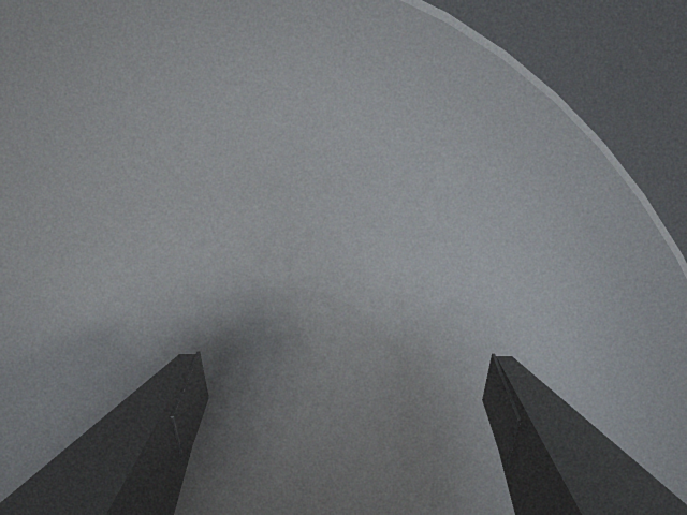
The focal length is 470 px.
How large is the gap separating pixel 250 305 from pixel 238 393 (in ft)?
0.067

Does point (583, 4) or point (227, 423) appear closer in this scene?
point (227, 423)

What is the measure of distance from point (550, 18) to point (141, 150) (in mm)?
199

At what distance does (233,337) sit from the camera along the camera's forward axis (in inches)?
4.34

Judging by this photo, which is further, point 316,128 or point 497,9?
point 497,9

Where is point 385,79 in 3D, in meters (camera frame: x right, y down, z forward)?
(0.010, -0.042, 0.111)

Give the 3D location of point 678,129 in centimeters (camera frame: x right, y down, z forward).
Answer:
(16.6, -6.3, 23.3)

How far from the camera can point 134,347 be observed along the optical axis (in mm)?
101

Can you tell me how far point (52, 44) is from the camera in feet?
0.256

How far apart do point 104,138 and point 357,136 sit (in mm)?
57

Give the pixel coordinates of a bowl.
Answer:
(318,250)

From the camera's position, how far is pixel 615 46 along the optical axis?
231 millimetres

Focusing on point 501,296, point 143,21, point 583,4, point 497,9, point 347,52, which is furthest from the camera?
point 583,4

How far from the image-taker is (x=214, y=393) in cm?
10.5

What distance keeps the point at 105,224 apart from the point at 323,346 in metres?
0.057

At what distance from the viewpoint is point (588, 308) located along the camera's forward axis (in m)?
0.124

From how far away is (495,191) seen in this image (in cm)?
12.5

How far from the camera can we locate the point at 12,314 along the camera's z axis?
0.087 meters
